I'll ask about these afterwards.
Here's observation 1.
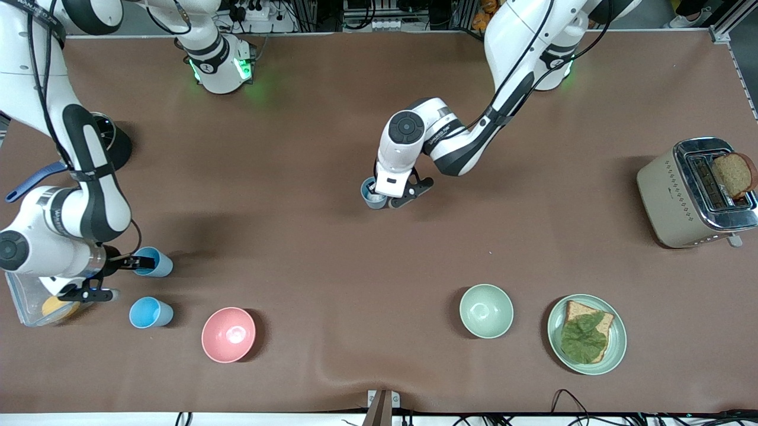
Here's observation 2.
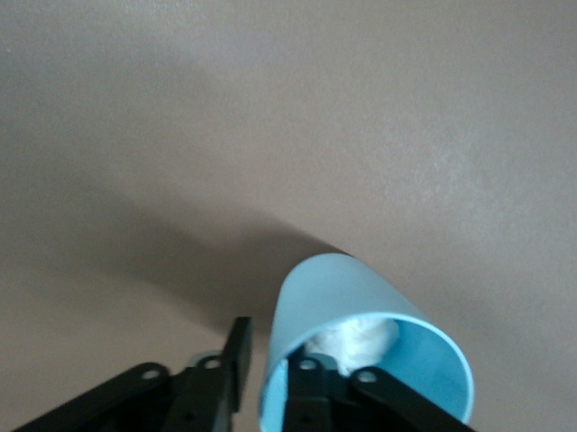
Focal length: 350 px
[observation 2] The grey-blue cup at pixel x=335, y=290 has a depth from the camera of 5.6 inches.
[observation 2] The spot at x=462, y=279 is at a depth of 7.6 inches.
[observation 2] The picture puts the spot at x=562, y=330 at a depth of 8.1 inches.
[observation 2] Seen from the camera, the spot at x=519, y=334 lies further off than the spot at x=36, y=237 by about 1.1 inches.
